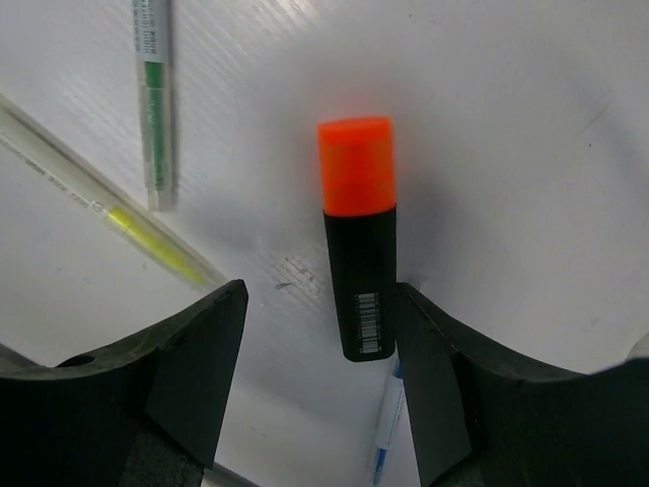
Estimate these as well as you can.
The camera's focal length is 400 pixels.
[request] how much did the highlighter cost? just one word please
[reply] unknown
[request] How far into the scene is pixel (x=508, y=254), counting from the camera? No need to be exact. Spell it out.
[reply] Seventeen centimetres.
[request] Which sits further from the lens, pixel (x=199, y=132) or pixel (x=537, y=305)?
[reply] Pixel (x=537, y=305).
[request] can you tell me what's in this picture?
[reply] a black gripper is reaching toward a highlighter on a whitish surface, with a few clear-barrelled pens lying around it.
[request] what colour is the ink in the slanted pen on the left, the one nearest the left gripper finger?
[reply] the ink in that pen is yellow.
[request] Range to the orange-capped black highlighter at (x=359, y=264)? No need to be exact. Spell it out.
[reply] Sixteen centimetres.
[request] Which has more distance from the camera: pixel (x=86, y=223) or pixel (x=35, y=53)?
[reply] Pixel (x=86, y=223).
